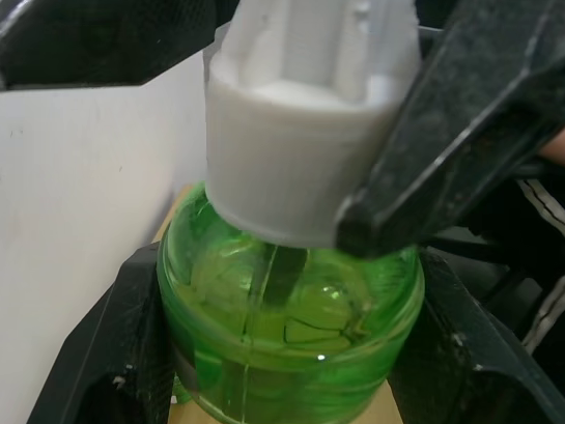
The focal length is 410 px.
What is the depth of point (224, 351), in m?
0.059
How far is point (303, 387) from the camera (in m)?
0.060
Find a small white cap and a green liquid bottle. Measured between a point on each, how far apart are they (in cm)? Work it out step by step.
Small white cap: pixel (274, 164), depth ≈ 5.1 cm
Green liquid bottle: pixel (274, 376), depth ≈ 5.9 cm
Gap across the image ≈ 3.0 cm
Depth gap = 5.9 − 5.1 = 0.8 cm
Distance = √(gap across the image² + depth gap²) = √(3.0² + 0.8²) = 3.1 cm
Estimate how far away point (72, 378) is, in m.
0.056
